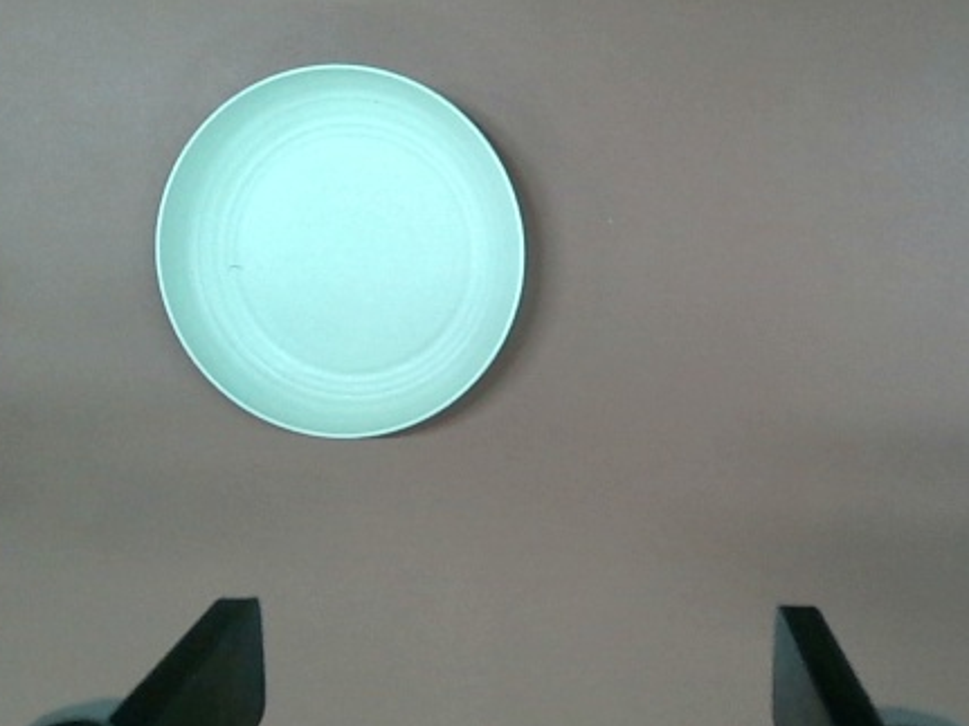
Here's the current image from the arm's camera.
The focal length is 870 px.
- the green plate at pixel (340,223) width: 229mm
